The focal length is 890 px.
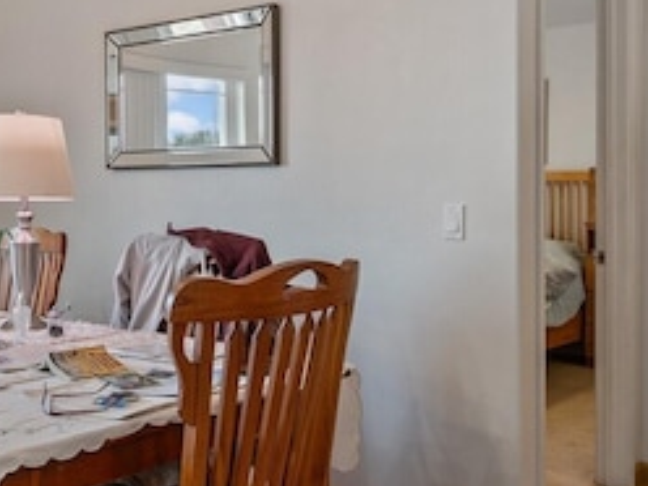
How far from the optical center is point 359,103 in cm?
312

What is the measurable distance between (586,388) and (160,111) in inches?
135

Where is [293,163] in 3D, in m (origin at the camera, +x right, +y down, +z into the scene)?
(-0.12, -0.30, 3.28)

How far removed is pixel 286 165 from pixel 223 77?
44cm

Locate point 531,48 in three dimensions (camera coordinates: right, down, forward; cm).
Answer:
(63, -61, 289)

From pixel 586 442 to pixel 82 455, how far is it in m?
3.38

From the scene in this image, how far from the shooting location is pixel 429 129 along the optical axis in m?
2.98

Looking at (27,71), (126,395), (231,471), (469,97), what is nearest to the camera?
(231,471)

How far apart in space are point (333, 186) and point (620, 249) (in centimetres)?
133

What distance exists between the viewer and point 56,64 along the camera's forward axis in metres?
3.92

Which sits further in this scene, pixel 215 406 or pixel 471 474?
pixel 471 474

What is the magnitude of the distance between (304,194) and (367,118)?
37cm

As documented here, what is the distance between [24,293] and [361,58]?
55.3 inches

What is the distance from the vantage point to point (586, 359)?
253 inches

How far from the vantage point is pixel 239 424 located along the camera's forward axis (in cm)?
163

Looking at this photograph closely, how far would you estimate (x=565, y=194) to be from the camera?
686cm

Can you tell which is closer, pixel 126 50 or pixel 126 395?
pixel 126 395

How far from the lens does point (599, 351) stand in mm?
3852

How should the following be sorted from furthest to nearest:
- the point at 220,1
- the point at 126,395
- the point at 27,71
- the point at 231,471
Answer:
the point at 27,71 → the point at 220,1 → the point at 126,395 → the point at 231,471

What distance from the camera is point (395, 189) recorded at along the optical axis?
307 centimetres

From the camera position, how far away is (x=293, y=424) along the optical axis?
1.74 metres

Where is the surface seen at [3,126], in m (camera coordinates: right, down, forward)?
(-0.94, -0.34, 2.49)

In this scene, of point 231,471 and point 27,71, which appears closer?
point 231,471
